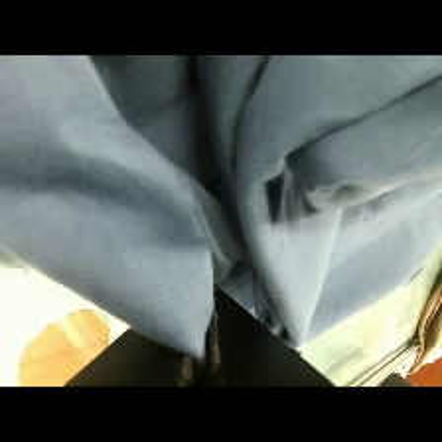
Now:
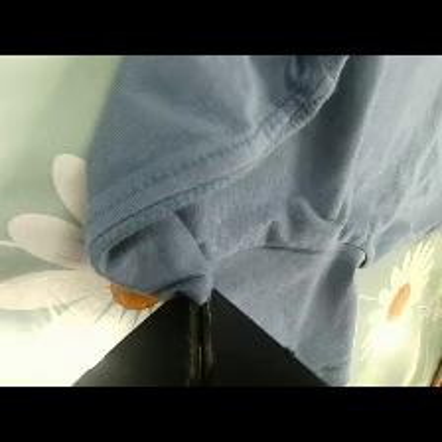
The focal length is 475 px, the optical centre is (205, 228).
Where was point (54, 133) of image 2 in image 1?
out of view
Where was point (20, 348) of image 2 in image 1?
out of view
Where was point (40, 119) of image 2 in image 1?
out of view
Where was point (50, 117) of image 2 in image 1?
out of view
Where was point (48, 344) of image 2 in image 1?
out of view
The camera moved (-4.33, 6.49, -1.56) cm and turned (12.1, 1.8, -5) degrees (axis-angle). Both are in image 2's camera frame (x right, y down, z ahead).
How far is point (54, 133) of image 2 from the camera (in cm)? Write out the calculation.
Same point in image 1: out of view, so can't triangulate
Depth by eye: about 13.3 cm
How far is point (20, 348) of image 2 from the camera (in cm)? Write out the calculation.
Same point in image 1: out of view, so can't triangulate
Depth by eye: about 15.4 cm
